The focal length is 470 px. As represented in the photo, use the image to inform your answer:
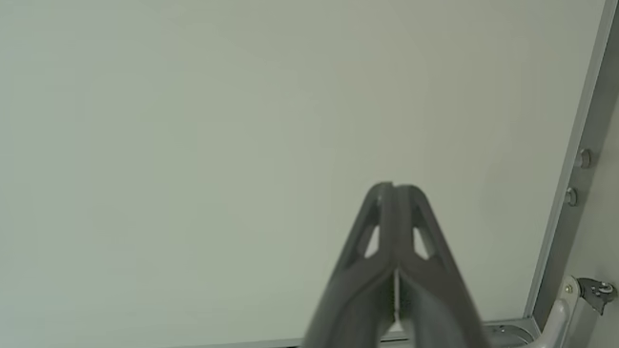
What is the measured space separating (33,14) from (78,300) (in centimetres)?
58.8

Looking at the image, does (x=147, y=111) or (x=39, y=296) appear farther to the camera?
(x=39, y=296)

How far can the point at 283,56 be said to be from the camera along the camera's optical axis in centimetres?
74.7

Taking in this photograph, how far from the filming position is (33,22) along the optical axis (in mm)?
726

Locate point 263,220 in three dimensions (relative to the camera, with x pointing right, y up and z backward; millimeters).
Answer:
(-83, -88, -903)

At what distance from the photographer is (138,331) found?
1077 millimetres

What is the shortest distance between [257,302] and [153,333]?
25.7 cm

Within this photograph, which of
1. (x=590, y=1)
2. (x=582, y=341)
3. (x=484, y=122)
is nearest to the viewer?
(x=590, y=1)

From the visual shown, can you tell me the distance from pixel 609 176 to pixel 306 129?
575 millimetres

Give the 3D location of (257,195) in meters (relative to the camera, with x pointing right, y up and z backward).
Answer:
(-0.091, -0.040, -0.876)

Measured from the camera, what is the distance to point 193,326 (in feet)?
3.460

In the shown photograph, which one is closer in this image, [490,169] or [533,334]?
[490,169]

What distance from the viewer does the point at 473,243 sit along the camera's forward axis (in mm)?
928

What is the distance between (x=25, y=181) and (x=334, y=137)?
535mm

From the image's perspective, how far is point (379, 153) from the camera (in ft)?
2.710

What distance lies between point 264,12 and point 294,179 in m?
0.288

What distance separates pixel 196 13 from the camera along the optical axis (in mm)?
720

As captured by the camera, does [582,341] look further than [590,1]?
Yes

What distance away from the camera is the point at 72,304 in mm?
1040

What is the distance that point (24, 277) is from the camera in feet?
3.259

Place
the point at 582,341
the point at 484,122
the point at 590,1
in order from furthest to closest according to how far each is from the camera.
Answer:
1. the point at 582,341
2. the point at 484,122
3. the point at 590,1

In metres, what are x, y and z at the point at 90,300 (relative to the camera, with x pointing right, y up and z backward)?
(-0.453, -0.266, -1.033)

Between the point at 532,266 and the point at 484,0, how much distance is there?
0.584 meters
